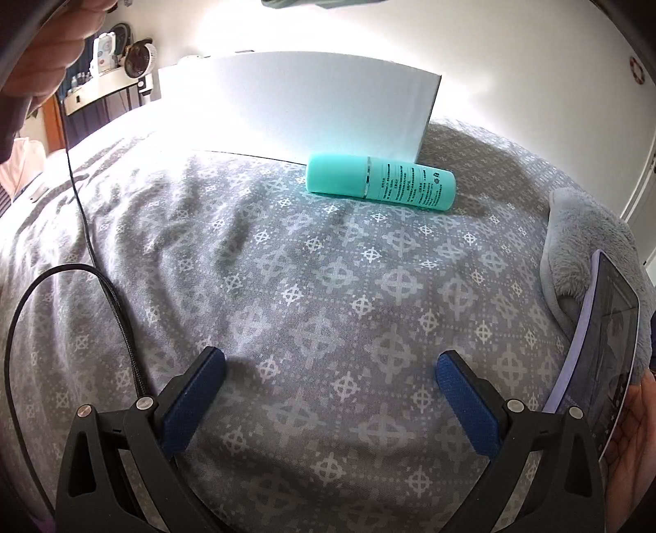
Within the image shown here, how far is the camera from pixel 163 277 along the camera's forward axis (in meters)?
0.140

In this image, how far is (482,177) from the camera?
248 millimetres

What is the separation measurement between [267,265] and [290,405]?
8.3 cm

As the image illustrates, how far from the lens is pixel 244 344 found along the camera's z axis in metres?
0.120

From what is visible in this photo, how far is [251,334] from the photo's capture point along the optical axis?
12.4cm

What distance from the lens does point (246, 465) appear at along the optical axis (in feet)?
0.269

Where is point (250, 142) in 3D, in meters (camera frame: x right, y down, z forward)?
(-0.070, -0.124, 0.210)

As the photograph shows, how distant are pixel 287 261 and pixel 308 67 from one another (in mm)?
144

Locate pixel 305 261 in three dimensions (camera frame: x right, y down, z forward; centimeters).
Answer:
(-1.1, -0.7, 15.4)

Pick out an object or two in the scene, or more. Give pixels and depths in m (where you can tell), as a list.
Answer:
- teal bottle [381, 181]: 0.173 m
- grey plush cushion [591, 238]
- black cable [118, 313]
- phone [603, 340]

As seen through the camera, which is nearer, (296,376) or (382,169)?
(296,376)

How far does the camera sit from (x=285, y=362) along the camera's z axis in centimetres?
11.6

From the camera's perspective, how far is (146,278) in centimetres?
13.7

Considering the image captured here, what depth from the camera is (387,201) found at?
0.188 meters

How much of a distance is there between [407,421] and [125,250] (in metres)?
0.215

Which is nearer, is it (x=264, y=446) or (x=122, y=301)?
(x=264, y=446)

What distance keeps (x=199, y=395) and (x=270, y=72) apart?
214mm
